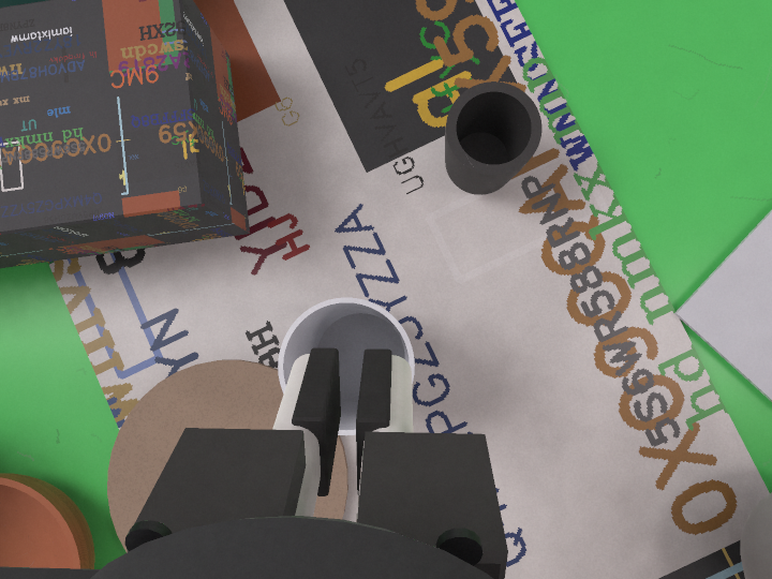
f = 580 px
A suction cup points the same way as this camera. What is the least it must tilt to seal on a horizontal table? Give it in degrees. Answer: 5
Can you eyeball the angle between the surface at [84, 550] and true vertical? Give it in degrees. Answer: 6
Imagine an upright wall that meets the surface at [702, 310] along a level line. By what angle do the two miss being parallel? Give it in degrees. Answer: 90
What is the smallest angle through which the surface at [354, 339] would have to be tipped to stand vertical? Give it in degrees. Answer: 90
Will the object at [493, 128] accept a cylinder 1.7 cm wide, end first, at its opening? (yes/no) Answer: Yes
